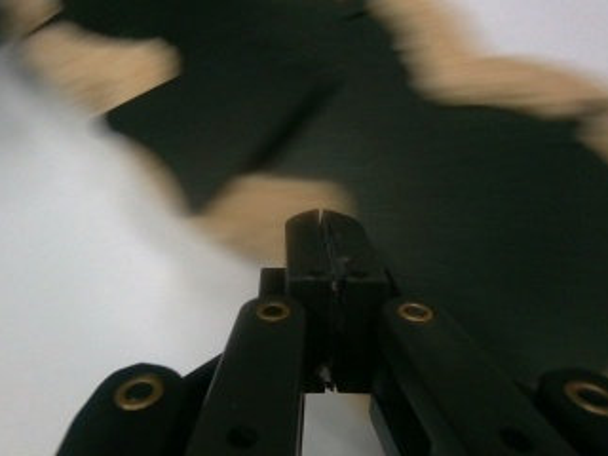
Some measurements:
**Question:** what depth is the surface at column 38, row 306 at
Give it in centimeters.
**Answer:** 13.6

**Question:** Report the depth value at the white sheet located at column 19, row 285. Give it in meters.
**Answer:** 0.139

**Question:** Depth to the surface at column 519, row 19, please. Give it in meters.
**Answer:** 0.188

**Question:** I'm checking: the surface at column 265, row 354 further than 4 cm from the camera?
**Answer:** yes

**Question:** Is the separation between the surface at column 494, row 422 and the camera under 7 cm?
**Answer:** yes

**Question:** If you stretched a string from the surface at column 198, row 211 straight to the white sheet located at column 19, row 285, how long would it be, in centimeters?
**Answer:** 6.8

